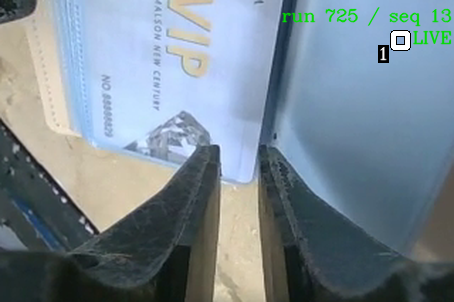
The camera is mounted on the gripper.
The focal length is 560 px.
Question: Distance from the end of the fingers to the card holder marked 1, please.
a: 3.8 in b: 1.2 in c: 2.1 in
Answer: c

